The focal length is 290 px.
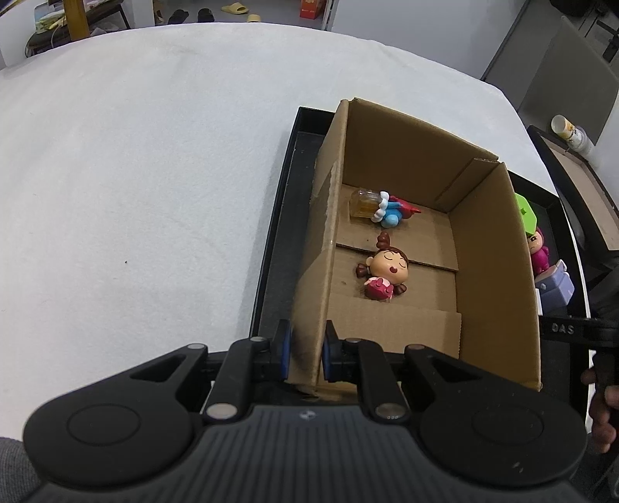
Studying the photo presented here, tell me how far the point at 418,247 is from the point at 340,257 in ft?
0.233

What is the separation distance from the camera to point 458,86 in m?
0.428

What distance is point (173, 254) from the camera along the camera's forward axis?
21.3cm

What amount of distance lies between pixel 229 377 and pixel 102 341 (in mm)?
170

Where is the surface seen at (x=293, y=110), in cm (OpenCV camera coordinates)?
(-1.5, -17.7, 31.1)

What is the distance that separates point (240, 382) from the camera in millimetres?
72

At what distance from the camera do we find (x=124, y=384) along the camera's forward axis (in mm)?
63

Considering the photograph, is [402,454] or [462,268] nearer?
[402,454]

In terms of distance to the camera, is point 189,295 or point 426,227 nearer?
point 189,295

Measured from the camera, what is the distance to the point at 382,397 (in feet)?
0.216

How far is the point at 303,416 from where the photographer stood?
2.34 inches

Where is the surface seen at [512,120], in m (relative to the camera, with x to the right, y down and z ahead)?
(0.417, -0.280, 0.422)

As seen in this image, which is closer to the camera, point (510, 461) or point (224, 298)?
point (510, 461)

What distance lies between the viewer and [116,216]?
0.219 meters

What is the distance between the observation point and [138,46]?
1.201ft

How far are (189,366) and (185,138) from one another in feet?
0.869

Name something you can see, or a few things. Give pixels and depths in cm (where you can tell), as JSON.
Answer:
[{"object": "cardboard box", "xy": [495, 271], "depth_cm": 18.5}, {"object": "black tray", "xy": [270, 255]}, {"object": "white cloth", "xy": [135, 174], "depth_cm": 24.1}, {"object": "sleeping-girl figurine", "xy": [381, 272], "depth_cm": 20.4}]

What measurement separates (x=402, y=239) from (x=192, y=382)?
8.08 inches
